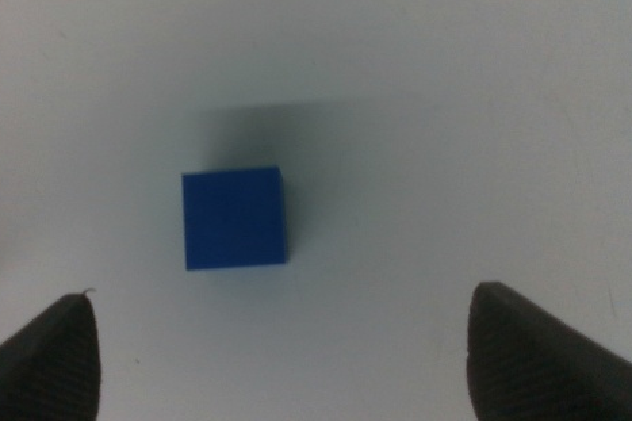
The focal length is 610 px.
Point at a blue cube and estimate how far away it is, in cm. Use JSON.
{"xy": [232, 198], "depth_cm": 29.5}
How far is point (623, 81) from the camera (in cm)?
33.4
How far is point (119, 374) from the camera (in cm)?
33.8
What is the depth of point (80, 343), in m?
0.110
